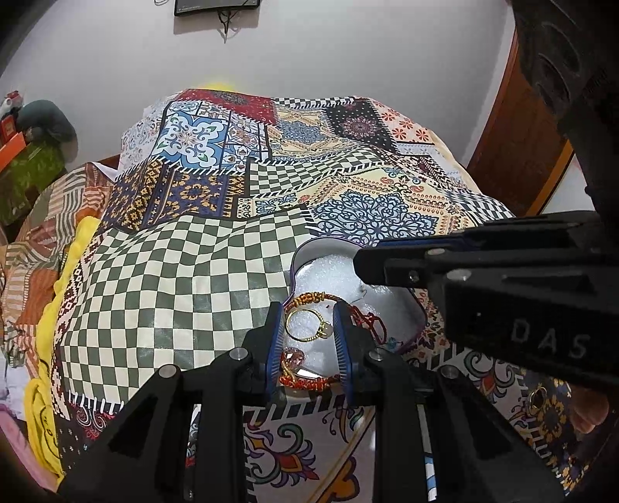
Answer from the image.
point (200, 166) vs point (298, 428) farther = Point (200, 166)
nearer of point (507, 182) and point (212, 114) = Point (212, 114)
measured depth of point (223, 149) = 13.9 inches
point (403, 60) z-depth = 40.6 inches
point (378, 87) distance to camera = 46.0 inches
est. distance point (200, 166) to point (298, 428) = 13.8 inches
